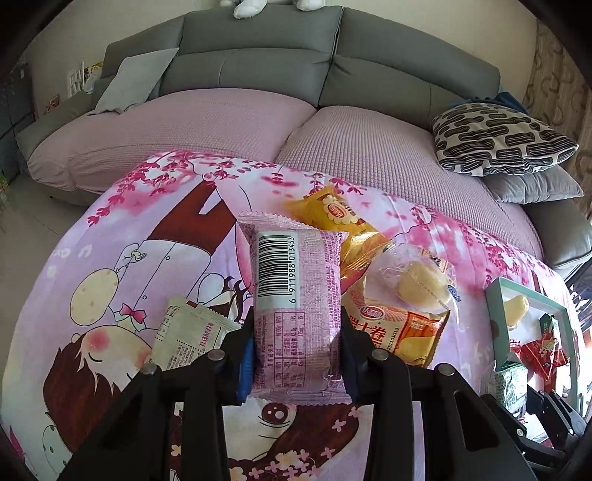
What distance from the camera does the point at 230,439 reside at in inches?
4.71

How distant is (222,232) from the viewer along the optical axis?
0.220 meters

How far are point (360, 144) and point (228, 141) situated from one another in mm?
270

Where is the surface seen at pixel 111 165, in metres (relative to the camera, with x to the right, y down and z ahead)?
(-0.480, -0.234, 0.413)

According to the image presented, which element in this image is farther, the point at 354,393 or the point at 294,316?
the point at 294,316

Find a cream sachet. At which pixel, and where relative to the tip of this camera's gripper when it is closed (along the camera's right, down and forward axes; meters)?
(188, 333), offset (-0.078, 0.023, 0.017)

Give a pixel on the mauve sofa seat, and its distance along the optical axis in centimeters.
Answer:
[370,151], 40.0 centimeters

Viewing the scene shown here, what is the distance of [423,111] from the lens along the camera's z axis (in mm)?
615

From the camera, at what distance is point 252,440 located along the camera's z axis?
0.121 meters

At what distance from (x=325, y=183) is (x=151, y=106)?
0.730 m

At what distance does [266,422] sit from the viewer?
0.132m

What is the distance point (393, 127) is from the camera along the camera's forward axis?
0.543 m

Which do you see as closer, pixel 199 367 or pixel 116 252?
pixel 199 367

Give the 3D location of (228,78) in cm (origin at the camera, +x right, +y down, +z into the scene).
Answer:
(-26.0, -69.2, 66.6)

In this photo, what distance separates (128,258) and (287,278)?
181 mm

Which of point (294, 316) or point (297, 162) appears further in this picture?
point (297, 162)

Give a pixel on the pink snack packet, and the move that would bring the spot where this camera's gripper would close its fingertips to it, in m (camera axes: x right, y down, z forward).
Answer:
(296, 296), offset (0.001, -0.017, -0.034)

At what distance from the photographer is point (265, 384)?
8.9 cm

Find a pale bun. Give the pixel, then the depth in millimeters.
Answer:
(422, 285), 175 millimeters

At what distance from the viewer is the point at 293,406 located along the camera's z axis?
0.464ft

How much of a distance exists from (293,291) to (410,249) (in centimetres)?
14.6
